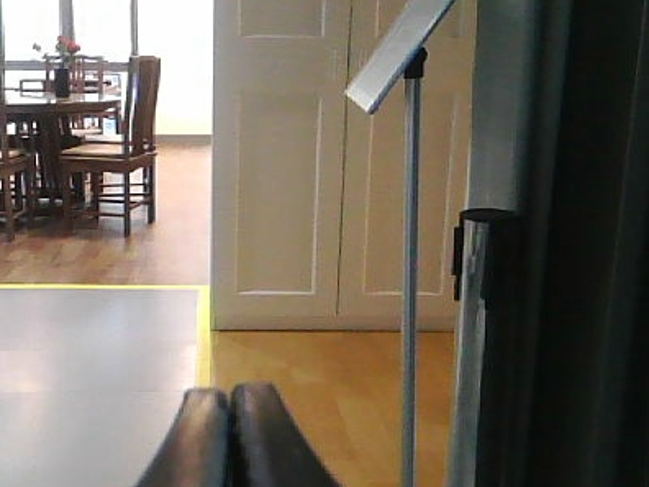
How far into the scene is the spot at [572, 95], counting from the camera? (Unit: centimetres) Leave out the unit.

102.2

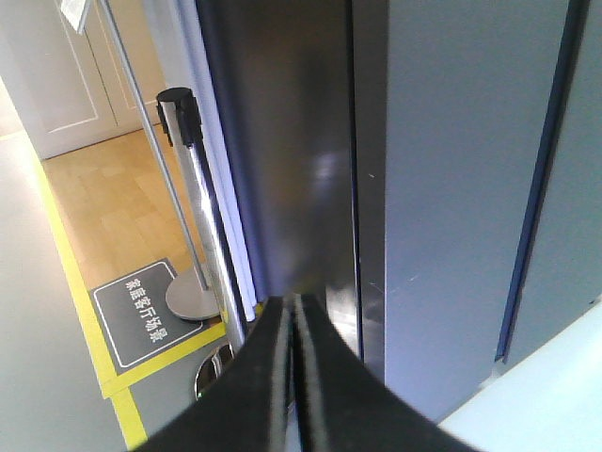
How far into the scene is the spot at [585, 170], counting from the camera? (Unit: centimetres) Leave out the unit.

96.3

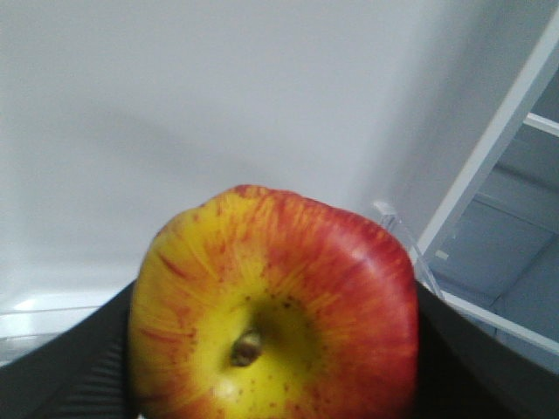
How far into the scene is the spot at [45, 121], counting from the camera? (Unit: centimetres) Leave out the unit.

20.9

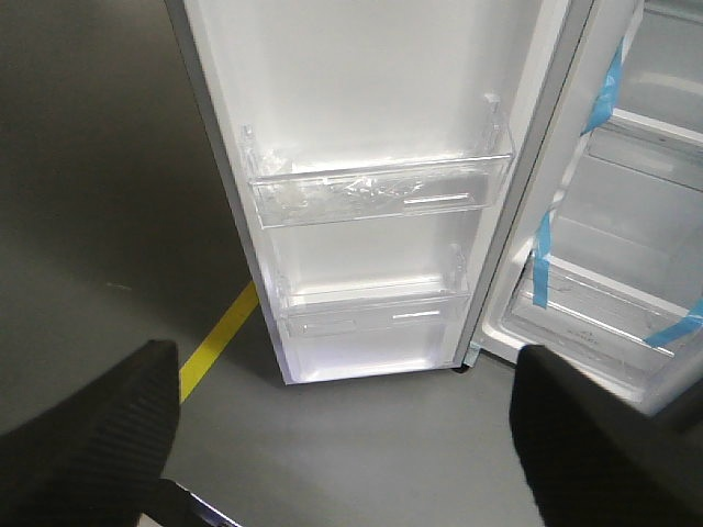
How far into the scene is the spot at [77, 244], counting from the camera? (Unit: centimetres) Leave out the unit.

145.0

